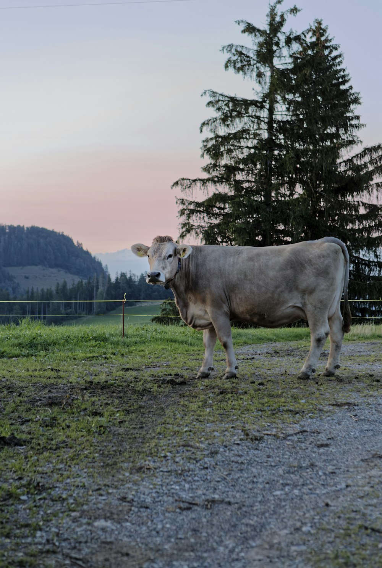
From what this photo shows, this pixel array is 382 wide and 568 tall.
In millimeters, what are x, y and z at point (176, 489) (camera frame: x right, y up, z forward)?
(-104, -1453, 3594)

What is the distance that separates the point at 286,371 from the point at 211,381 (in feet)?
5.66

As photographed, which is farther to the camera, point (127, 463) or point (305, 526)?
point (127, 463)

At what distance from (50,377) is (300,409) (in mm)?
4219

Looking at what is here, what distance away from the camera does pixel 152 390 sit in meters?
7.02

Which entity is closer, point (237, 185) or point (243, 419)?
point (243, 419)

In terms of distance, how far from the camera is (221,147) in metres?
27.7

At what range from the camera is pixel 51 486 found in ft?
11.9

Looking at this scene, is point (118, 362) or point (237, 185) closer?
point (118, 362)

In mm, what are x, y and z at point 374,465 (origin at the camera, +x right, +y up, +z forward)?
(1455, -1445, 4055)

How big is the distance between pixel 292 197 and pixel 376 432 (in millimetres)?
22713

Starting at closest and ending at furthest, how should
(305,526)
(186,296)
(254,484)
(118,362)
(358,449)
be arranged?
(305,526) → (254,484) → (358,449) → (186,296) → (118,362)

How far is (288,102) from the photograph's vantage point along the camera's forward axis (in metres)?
27.5

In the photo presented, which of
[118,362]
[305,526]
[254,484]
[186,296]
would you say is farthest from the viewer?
[118,362]

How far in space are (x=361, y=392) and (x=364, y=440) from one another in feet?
7.58

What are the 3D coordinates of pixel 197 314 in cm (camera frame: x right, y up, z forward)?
(11, -50, 834)

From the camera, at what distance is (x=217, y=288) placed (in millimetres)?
8172

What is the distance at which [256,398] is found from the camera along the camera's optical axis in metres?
6.39

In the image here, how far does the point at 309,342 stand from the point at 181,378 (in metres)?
7.68

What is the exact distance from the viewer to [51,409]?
231 inches

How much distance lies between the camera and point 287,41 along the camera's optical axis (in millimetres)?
28484

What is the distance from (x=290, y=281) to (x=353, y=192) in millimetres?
23125

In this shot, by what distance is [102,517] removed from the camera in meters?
3.15
